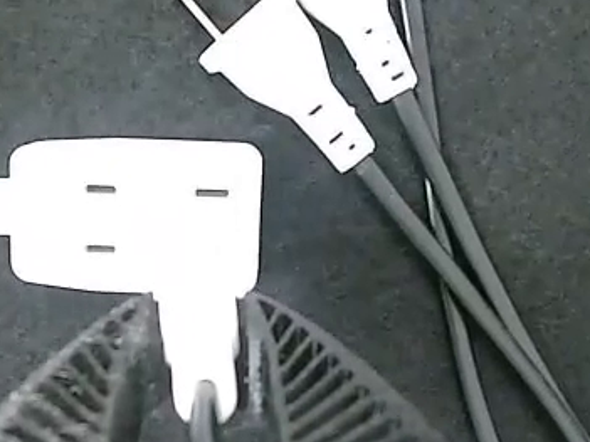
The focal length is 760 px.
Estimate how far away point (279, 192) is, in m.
0.17
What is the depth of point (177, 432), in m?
0.17
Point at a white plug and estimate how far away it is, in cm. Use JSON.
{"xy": [271, 56], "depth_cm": 15.6}
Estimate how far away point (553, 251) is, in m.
0.17
